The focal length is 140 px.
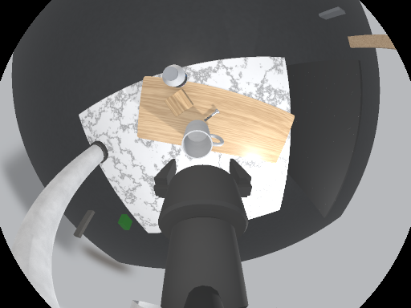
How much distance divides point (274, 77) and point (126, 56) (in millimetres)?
1370

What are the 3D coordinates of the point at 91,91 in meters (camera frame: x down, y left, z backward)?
(-0.712, 1.283, -1.031)

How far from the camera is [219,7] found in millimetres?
759

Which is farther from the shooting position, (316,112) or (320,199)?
(320,199)

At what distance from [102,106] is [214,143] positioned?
0.404 metres

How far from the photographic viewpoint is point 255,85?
0.360 m

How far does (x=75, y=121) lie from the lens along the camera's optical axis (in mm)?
1147

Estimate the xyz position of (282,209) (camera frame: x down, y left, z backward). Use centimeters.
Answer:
(101.0, -138.8, -203.9)

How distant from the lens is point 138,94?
0.352 metres

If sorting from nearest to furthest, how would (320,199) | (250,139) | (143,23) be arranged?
1. (250,139)
2. (320,199)
3. (143,23)

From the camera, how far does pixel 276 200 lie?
594 millimetres

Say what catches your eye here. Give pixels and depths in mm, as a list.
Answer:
- block [179,102]: 324 mm
- bolt [212,115]: 385 mm
- bottle [173,74]: 233 mm
- mug [198,139]: 425 mm

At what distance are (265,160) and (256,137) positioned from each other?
107 millimetres

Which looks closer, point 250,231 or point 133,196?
point 133,196

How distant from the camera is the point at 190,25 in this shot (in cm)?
86.0

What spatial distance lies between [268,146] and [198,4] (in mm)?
1482

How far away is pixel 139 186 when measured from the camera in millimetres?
505

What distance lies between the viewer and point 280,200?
59.8 centimetres
